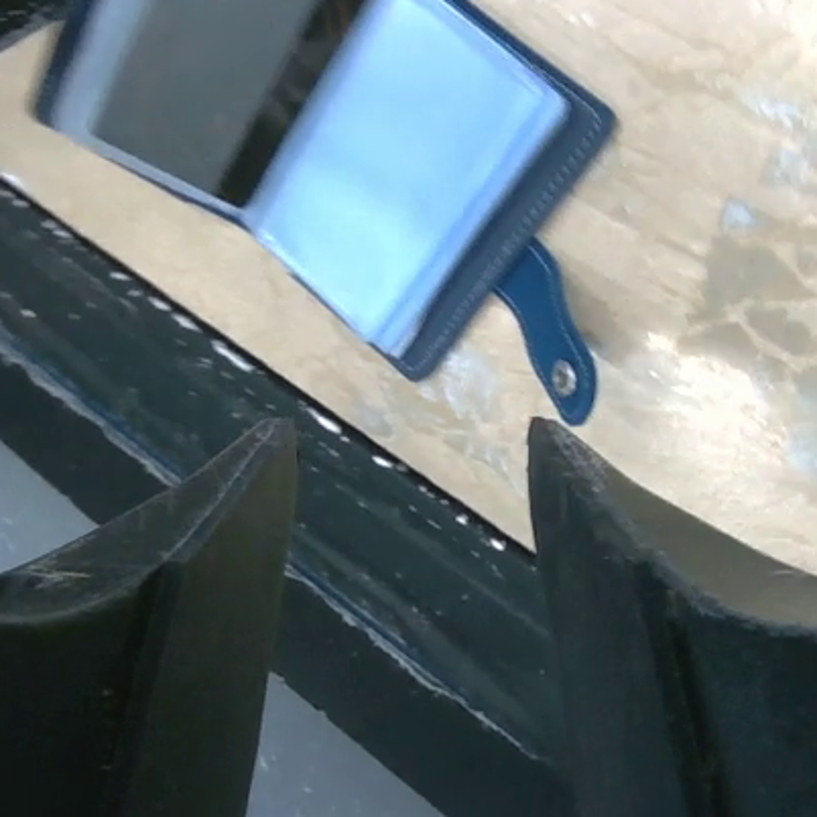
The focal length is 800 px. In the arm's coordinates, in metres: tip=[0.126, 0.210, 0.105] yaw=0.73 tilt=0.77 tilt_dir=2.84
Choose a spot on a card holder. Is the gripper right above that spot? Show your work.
Card holder: at (261, 55)
Where the gripper would land: (557, 334)
Offset right in the image ~ -0.088 m
Offset up in the image ~ 0.080 m
Image right, in the arm's axes = (cos(yaw), sin(yaw)) = (cos(0.73), sin(0.73)) = (0.745, 0.667)
Image up, in the arm's axes = (-sin(yaw), cos(yaw)) = (-0.667, 0.745)
Move = offset right * image right + offset up * image up = -0.088 * (0.745, 0.667) + 0.080 * (-0.667, 0.745) = (-0.119, 0.001) m
Target = tip + move = (0.126, 0.210) + (-0.119, 0.001) = (0.007, 0.211) m
Length of the move = sqrt((-0.119)**2 + 0.001**2) = 0.119 m
Lined up (within 0.02 m)? 0.119 >= 0.02, so no
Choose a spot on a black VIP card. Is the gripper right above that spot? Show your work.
Black VIP card: at (250, 9)
Where the gripper would land: (557, 334)
Offset right in the image ~ -0.088 m
Offset up in the image ~ 0.092 m
Image right, in the arm's axes = (cos(yaw), sin(yaw)) = (cos(0.73), sin(0.73)) = (0.745, 0.667)
Image up, in the arm's axes = (-sin(yaw), cos(yaw)) = (-0.667, 0.745)
Move = offset right * image right + offset up * image up = -0.088 * (0.745, 0.667) + 0.092 * (-0.667, 0.745) = (-0.127, 0.010) m
Target = tip + move = (0.126, 0.210) + (-0.127, 0.010) = (-0.001, 0.220) m
Length of the move = sqrt((-0.127)**2 + 0.010**2) = 0.127 m
Lined up (within 0.02 m)? 0.127 >= 0.02, so no
